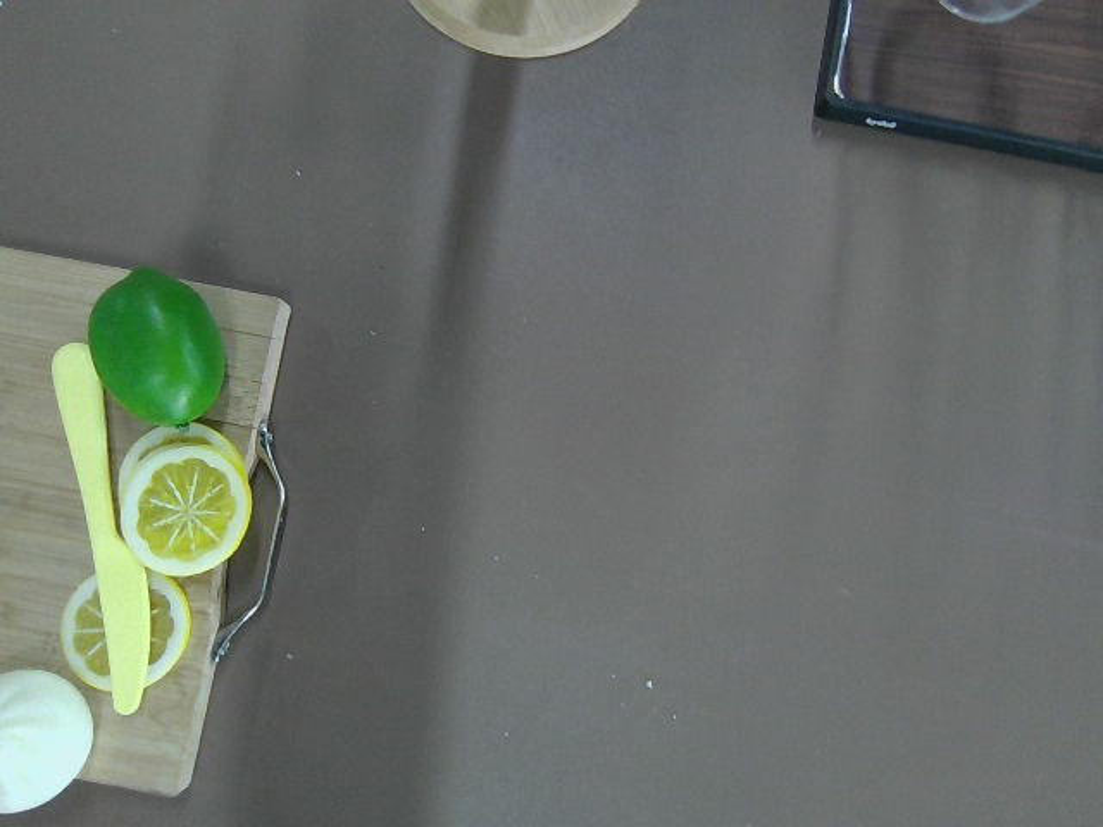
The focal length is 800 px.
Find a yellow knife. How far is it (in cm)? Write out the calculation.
Location: (121, 576)
Edges: (74, 343), (141, 702)
Size in pixels = √((141 - 74)² + (702 - 343)²) = 365 px
True size ≈ 17.0 cm
Depth = focal length × true size / size in pixels = 800 × 17.0 / 365 = 37.3 cm
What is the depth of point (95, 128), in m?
0.409
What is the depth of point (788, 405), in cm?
40.8
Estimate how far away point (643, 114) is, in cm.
41.9
